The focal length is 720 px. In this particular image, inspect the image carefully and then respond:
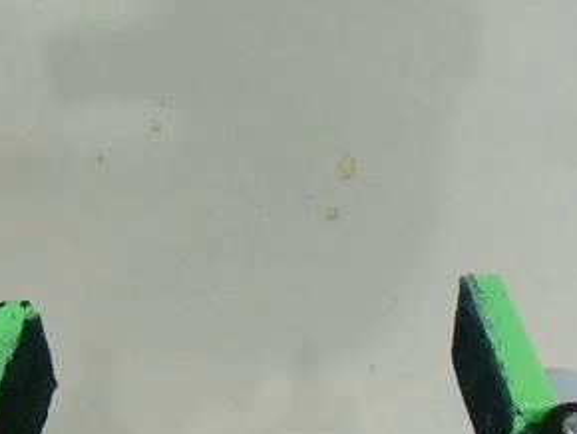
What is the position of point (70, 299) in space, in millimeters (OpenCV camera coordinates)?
(-96, 38, 309)

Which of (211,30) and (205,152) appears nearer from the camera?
(211,30)

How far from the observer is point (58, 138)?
10.62 inches

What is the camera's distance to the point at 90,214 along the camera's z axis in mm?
288

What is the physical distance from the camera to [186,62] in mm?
260

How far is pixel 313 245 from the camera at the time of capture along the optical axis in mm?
307

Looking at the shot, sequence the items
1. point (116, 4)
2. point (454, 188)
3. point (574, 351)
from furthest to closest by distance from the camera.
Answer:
point (574, 351) → point (454, 188) → point (116, 4)

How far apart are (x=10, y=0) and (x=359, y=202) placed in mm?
160

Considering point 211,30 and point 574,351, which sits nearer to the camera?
point 211,30

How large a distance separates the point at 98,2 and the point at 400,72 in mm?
117

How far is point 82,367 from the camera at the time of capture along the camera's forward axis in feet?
1.08

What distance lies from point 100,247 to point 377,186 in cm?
11.8

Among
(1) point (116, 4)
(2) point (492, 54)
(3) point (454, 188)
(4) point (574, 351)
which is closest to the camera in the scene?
(1) point (116, 4)

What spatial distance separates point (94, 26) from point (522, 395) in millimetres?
203

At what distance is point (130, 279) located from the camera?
30.6 cm

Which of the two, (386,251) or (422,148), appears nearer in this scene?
(422,148)

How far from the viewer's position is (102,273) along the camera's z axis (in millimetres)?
303

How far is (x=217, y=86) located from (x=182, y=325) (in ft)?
0.38

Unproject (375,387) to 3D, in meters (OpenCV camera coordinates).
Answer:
(0.044, 0.085, 0.354)

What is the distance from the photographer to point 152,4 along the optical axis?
24.8cm

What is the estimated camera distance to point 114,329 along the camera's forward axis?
31.9 centimetres

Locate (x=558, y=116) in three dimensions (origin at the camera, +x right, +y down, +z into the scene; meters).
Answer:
(0.115, -0.040, 0.290)

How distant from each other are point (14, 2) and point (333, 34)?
119 millimetres
